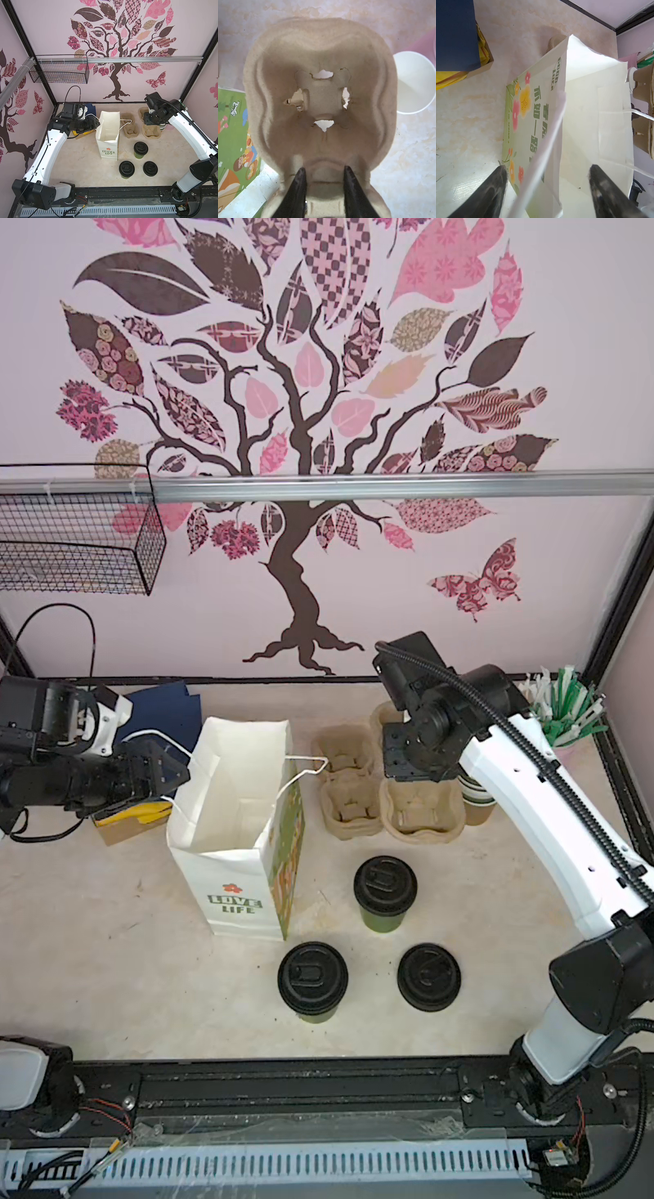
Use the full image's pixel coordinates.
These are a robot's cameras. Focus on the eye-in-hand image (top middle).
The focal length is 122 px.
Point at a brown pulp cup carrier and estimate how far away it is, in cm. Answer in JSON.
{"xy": [321, 57], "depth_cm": 9.5}
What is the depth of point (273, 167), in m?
0.091
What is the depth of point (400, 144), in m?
0.348
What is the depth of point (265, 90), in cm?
8.7
